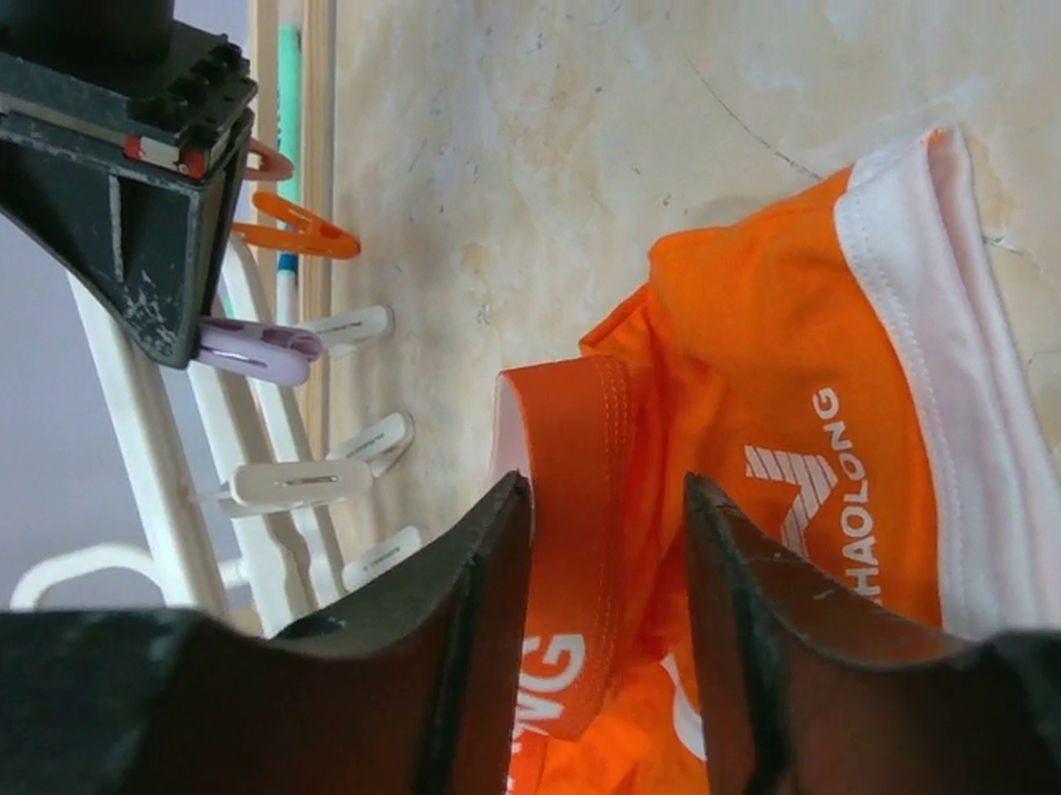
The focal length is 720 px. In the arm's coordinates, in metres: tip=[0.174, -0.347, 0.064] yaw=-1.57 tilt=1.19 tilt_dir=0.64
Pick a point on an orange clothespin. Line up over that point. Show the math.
Orange clothespin: pixel (319, 239)
Going straight down, the gripper lands at: (606, 489)
Gap right in the image ≈ -0.261 m
Gap up in the image ≈ 0.094 m
Image right, in the arm's axes = (cos(yaw), sin(yaw)) = (cos(-1.57), sin(-1.57)) = (0.001, -1.000)
Image up, in the arm's axes = (-sin(yaw), cos(yaw)) = (1.000, 0.001)
Move = gap right × image right + gap up × image up = -0.261 × (0.001, -1.000) + 0.094 × (1.000, 0.001) = (0.094, 0.261) m
Target = tip + move = (0.174, -0.347) + (0.094, 0.261) = (0.268, -0.086) m
Length of the move = √(0.094² + 0.261²) = 0.277 m
Already lined up (within 0.02 m)? 0.277 ≥ 0.02, so no
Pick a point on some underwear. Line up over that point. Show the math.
Underwear: pixel (798, 371)
Going straight down, the gripper lands at: (606, 489)
Gap right in the image ≈ 0.026 m
Gap up in the image ≈ 0.025 m
Image right, in the arm's axes = (cos(yaw), sin(yaw)) = (cos(-1.57), sin(-1.57)) = (0.001, -1.000)
Image up, in the arm's axes = (-sin(yaw), cos(yaw)) = (1.000, 0.001)
Move = gap right × image right + gap up × image up = 0.026 × (0.001, -1.000) + 0.025 × (1.000, 0.001) = (0.025, -0.026) m
Target = tip + move = (0.174, -0.347) + (0.025, -0.026) = (0.199, -0.373) m
Length of the move = √(0.025² + (-0.026)²) = 0.036 m
Already lined up (within 0.02 m)? 0.036 ≥ 0.02, so no
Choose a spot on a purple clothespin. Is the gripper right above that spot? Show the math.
Purple clothespin: pixel (266, 351)
Going straight down, the gripper lands at: (606, 489)
Gap right in the image ≈ -0.157 m
Gap up in the image ≈ 0.033 m
Image right, in the arm's axes = (cos(yaw), sin(yaw)) = (cos(-1.57), sin(-1.57)) = (0.001, -1.000)
Image up, in the arm's axes = (-sin(yaw), cos(yaw)) = (1.000, 0.001)
Move = gap right × image right + gap up × image up = -0.157 × (0.001, -1.000) + 0.033 × (1.000, 0.001) = (0.033, 0.157) m
Target = tip + move = (0.174, -0.347) + (0.033, 0.157) = (0.207, -0.190) m
Length of the move = √(0.033² + 0.157²) = 0.160 m
Lined up (within 0.02 m)? 0.160 ≥ 0.02, so no
